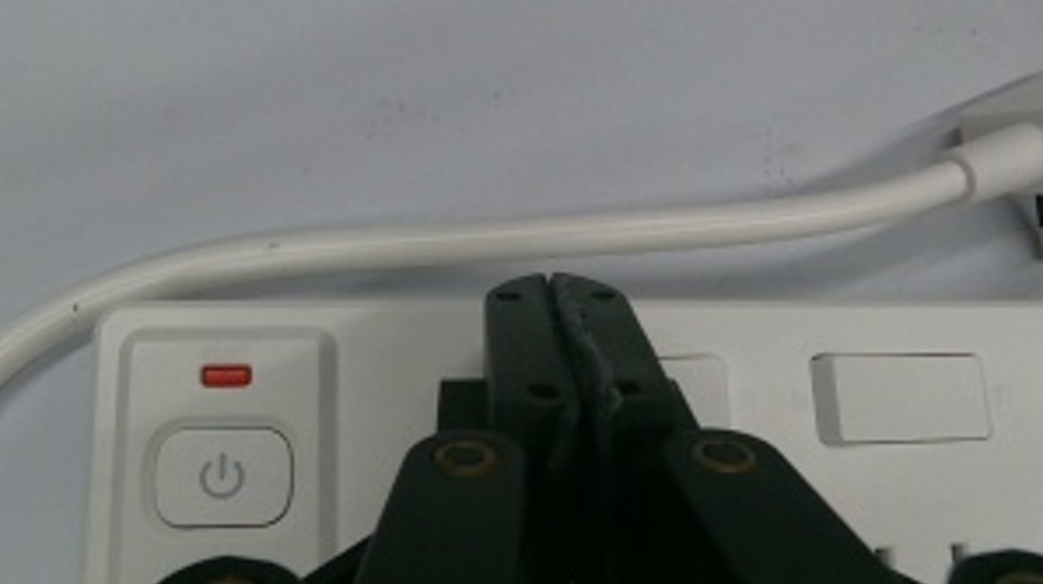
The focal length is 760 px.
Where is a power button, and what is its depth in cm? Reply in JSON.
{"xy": [222, 473], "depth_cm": 10.1}
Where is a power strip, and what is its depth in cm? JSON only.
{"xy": [988, 428], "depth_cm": 11.8}
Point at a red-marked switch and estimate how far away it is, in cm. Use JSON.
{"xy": [222, 375], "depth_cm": 10.4}
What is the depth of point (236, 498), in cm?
10.1
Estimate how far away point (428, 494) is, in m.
0.068
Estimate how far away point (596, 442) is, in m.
0.081
